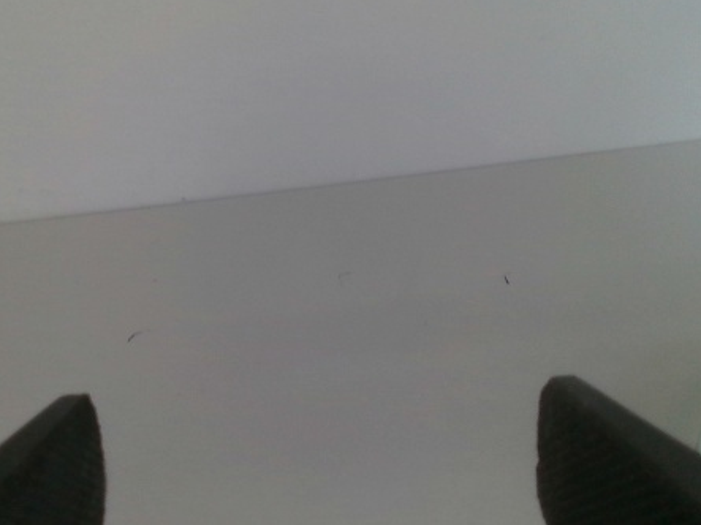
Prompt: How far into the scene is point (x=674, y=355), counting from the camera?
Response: 0.464 meters

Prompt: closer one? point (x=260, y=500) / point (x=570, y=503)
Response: point (x=570, y=503)

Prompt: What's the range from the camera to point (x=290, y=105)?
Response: 0.564 meters

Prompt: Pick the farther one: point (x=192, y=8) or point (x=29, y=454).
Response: point (x=192, y=8)

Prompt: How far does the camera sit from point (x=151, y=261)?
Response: 0.549 meters

